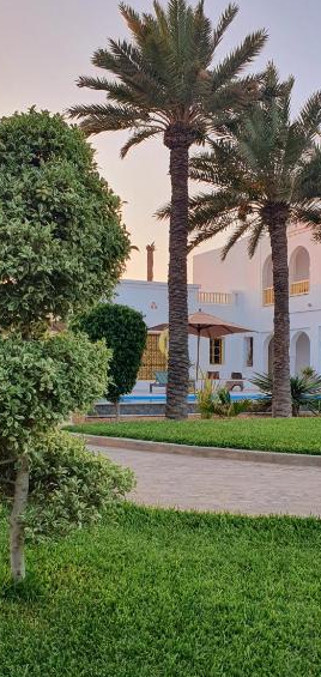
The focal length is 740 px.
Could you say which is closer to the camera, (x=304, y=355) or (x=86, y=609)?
(x=86, y=609)

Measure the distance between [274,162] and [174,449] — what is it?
8050 mm

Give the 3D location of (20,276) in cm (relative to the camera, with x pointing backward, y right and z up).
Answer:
(-352, -66, 29)

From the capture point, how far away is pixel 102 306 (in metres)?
16.8

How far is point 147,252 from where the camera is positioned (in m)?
39.9

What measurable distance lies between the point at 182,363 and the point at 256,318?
17.2m

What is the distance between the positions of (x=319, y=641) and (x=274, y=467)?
6.61 meters

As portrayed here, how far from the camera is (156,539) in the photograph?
18.4 ft

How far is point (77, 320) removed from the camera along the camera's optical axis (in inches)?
170

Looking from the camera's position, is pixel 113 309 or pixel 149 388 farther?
pixel 149 388

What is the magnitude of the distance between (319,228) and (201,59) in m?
8.45

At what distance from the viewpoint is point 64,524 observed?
3.74 metres

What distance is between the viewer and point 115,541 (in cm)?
559

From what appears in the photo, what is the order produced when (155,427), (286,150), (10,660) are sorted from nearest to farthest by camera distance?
(10,660)
(155,427)
(286,150)

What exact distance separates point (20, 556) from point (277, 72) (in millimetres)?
15970

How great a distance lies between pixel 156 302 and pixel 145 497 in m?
22.0

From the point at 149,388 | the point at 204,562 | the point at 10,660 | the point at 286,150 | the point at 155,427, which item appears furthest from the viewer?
the point at 149,388

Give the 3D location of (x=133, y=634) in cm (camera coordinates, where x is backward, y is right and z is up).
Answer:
(-353, -13, -144)

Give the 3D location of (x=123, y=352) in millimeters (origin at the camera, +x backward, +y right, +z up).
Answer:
(-16651, -821, -328)

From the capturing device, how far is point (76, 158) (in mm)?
3917

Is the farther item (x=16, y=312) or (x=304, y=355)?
(x=304, y=355)

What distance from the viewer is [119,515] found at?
649 cm

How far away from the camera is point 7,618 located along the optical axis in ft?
12.3
